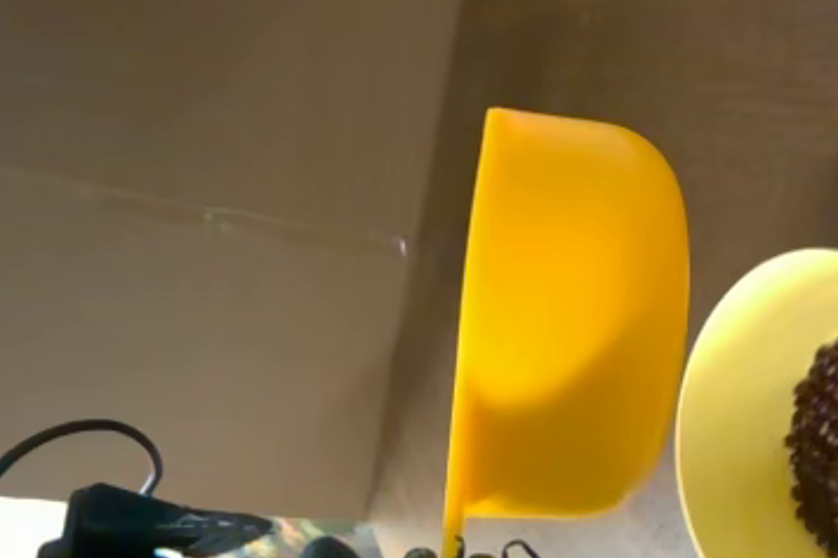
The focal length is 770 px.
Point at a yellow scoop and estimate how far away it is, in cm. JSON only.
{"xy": [577, 255], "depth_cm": 9.5}
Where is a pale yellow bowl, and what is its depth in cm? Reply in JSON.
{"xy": [813, 288], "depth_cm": 25.5}
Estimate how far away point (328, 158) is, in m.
0.936
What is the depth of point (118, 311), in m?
0.920
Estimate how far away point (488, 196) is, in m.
0.097
